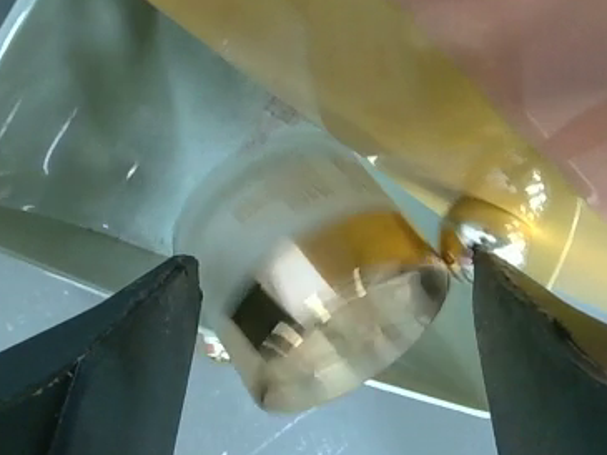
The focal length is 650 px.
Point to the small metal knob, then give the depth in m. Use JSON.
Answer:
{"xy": [488, 233], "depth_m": 0.153}

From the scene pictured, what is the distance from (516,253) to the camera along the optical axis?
155mm

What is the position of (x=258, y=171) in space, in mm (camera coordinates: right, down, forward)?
(-11, -14, 159)

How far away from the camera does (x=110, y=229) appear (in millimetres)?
248

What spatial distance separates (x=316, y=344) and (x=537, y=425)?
0.167 ft

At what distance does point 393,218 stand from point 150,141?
0.417ft

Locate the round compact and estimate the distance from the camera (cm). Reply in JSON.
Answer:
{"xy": [286, 226], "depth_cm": 14.4}

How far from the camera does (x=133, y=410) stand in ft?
0.349

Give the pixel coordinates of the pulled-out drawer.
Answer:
(5, 145)

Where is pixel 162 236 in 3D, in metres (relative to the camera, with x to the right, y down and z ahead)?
(-0.056, 0.003, 0.261)

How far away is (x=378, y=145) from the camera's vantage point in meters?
0.149

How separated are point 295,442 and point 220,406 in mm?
55

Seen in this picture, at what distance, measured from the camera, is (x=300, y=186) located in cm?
15.2

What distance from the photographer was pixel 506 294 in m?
0.119

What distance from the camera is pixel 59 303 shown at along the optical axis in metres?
0.245

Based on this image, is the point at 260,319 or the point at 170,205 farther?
the point at 170,205

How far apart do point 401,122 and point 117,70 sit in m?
0.132

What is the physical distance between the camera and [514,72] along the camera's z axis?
0.091 m

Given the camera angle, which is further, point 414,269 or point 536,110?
point 414,269

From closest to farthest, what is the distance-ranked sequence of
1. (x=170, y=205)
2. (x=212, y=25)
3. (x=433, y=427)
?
1. (x=212, y=25)
2. (x=170, y=205)
3. (x=433, y=427)
